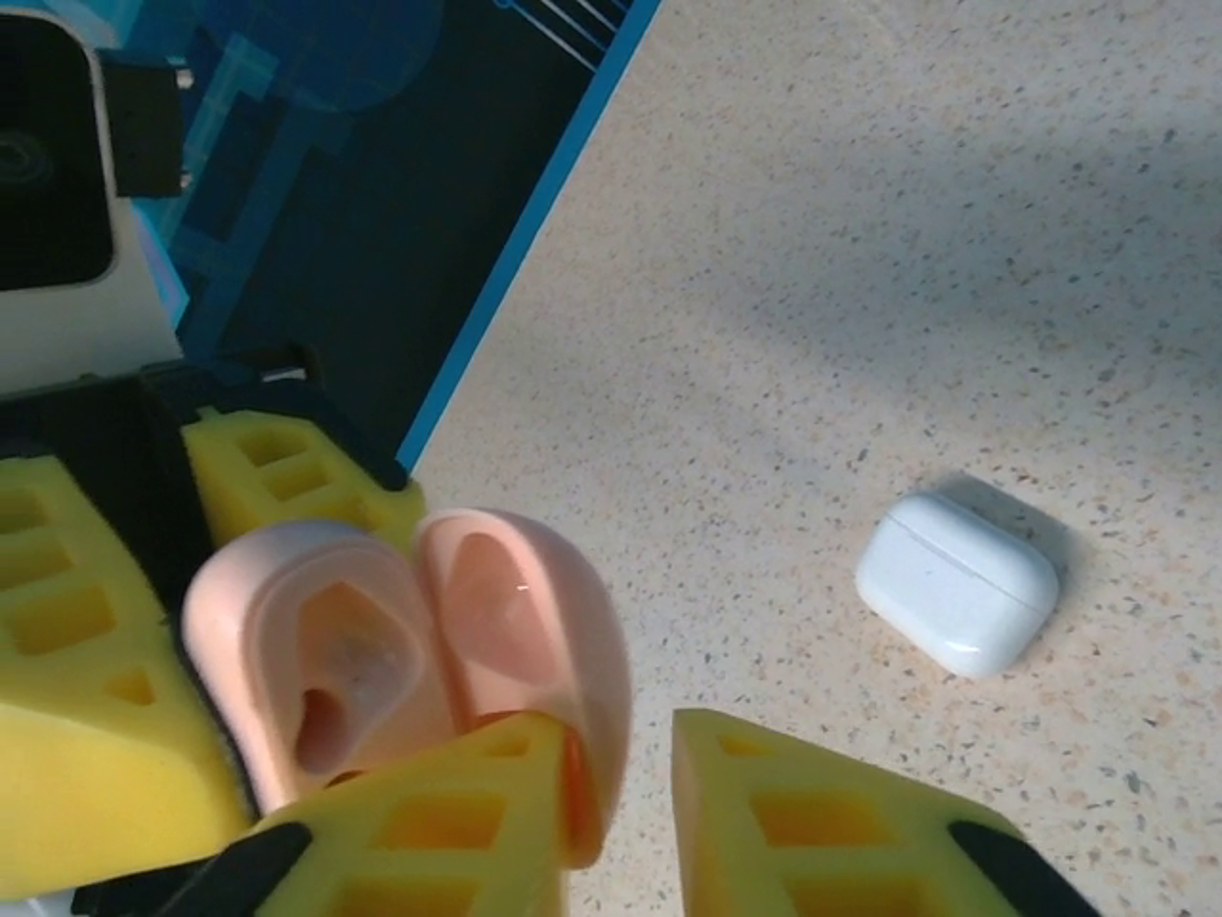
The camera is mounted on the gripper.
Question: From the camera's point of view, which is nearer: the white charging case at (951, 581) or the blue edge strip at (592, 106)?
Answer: The white charging case is the nearer one.

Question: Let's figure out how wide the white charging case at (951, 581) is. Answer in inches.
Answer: Around 2.2 inches across.

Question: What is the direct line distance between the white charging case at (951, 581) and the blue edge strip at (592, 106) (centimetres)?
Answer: It comes to 53.7 centimetres.

